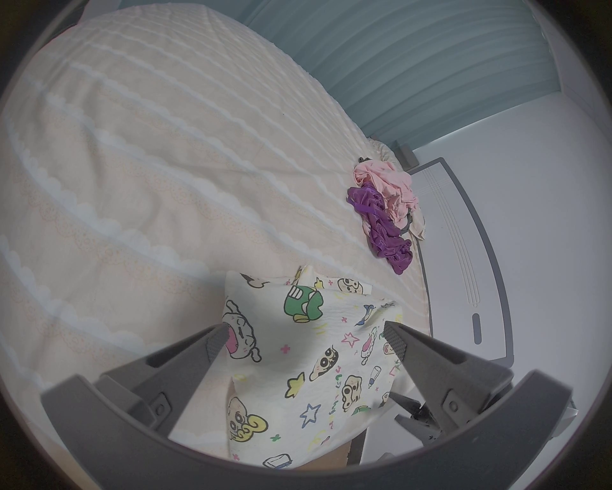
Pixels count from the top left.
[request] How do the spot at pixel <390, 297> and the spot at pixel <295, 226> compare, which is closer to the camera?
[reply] The spot at pixel <295, 226>, by the look of it.
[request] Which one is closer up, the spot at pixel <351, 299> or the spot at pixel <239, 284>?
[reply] The spot at pixel <239, 284> is in front.
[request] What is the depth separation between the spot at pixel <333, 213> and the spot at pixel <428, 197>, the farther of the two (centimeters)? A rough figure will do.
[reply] 69 cm behind.
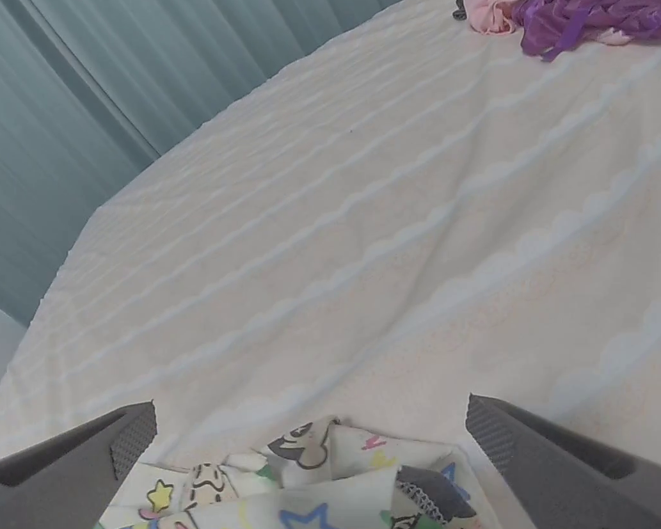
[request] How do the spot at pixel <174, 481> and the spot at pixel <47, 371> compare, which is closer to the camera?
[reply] The spot at pixel <174, 481>, by the look of it.
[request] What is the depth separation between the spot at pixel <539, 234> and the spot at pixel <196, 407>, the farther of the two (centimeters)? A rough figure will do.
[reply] 5 cm behind.
